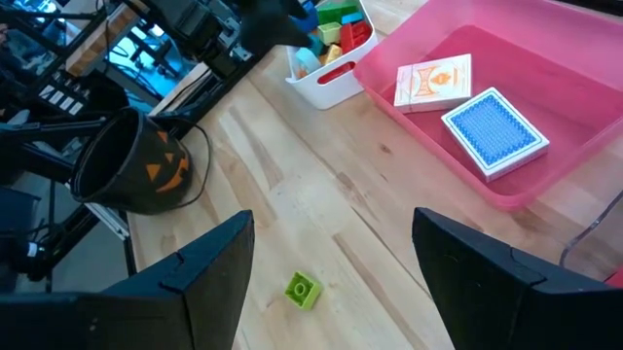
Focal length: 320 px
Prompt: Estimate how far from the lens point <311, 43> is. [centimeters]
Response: 42.8 cm, roughly.

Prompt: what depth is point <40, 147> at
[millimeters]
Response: It's roughly 562 mm from the lens.

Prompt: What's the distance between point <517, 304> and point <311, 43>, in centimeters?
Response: Around 42.0 cm.

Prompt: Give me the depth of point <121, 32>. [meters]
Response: Approximately 1.377 m.

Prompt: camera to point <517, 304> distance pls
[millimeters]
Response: Looks like 61 mm.

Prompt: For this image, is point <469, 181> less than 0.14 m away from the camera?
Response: no

